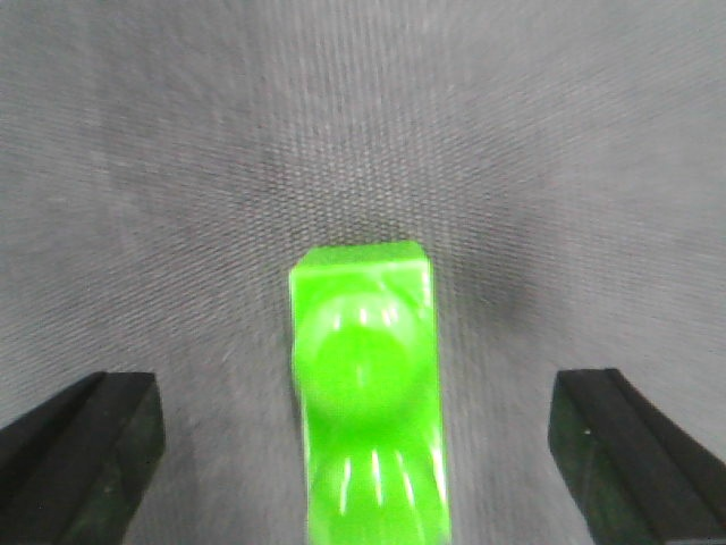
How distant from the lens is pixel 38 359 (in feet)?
0.514

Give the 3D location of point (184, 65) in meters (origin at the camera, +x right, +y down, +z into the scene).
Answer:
(-0.043, -0.047, 0.145)

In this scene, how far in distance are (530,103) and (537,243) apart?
3.5 cm

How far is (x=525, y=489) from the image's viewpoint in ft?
0.499

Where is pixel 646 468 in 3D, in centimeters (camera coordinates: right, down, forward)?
(4.2, 3.1, 8.0)

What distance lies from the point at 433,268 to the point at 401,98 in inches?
1.75

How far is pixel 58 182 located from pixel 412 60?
99 mm

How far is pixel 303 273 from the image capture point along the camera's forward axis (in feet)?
0.385

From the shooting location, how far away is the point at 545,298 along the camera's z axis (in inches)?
5.75

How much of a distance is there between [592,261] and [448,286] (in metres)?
0.037

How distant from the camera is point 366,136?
144mm

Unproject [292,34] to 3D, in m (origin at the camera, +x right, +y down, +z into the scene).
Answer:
(-0.015, -0.054, 0.142)

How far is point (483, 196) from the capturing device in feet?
0.473

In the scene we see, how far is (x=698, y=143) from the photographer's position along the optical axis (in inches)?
5.50

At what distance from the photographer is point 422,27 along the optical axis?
0.459 ft

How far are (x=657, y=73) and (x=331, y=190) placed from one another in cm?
8.5

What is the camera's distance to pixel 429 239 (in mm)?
145

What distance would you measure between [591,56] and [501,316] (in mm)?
68
